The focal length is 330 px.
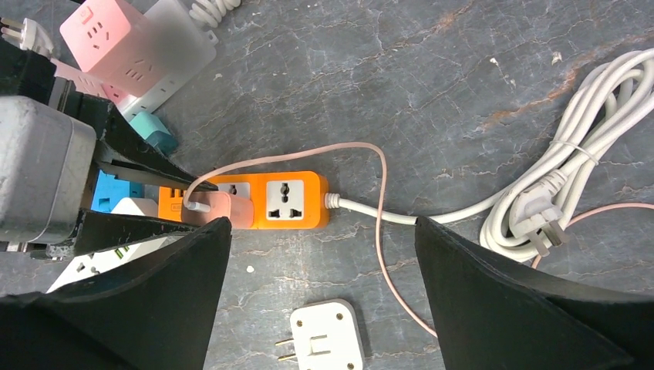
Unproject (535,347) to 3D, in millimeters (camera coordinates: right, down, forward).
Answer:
(42, 32, 66)

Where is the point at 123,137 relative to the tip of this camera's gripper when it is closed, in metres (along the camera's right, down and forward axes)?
(-0.107, -0.043, 0.028)

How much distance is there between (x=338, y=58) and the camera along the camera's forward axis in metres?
0.32

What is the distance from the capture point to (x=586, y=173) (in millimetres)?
239

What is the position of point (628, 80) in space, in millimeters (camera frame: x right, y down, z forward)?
(230, -80, 250)

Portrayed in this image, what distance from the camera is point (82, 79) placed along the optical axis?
0.32 meters

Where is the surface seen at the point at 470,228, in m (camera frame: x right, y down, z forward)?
(0.119, 0.035, 0.274)

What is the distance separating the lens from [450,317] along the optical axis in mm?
109

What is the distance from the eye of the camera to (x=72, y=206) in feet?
0.47

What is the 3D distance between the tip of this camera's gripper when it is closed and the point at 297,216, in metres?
0.14

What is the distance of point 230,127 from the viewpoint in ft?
1.12

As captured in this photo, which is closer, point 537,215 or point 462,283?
point 462,283

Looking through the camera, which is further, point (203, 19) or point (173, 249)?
point (203, 19)

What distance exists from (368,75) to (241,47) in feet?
0.46

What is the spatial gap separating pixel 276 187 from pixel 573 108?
0.24 meters

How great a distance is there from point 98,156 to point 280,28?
229 millimetres

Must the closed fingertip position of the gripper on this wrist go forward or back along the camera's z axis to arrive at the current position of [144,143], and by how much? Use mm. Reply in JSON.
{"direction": "forward", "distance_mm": 47}

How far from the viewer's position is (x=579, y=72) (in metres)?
0.27

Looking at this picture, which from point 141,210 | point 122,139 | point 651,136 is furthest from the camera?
point 141,210

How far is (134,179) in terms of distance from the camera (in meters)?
0.22

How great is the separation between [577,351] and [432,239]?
0.07 m

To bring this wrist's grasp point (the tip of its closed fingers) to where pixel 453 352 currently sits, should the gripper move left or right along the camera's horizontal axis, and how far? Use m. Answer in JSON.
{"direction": "right", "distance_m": 0.043}

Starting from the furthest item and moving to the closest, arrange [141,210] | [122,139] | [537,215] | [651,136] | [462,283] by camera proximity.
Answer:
[141,210] > [651,136] > [537,215] > [122,139] > [462,283]

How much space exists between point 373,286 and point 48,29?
50.9 centimetres

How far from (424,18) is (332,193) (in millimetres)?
182

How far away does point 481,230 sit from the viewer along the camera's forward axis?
26.5 centimetres

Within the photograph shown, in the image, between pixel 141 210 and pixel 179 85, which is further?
pixel 179 85
